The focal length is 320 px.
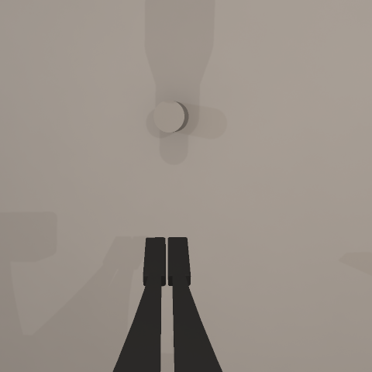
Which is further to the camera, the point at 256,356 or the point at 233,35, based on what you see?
the point at 256,356

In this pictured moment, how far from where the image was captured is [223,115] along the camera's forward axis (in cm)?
22.9

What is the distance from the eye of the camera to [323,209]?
229mm

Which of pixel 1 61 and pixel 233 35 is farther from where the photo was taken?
pixel 1 61

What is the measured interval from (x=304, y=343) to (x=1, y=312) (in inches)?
10.74

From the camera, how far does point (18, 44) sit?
9.67 inches

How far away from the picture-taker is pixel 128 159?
0.248 m

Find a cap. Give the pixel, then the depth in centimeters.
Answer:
(170, 116), 21.8 centimeters

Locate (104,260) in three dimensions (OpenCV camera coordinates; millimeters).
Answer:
(-69, 63, 269)

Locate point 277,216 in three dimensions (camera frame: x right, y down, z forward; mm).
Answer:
(65, 22, 236)

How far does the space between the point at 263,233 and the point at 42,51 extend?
219mm

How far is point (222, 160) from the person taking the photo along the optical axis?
23.5 cm

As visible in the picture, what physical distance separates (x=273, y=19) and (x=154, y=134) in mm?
110

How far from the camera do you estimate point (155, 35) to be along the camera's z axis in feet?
0.743

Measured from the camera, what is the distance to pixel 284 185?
0.758 feet

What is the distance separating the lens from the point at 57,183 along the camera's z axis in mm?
263

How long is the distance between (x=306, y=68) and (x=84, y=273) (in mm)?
234

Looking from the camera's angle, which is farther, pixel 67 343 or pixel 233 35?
pixel 67 343
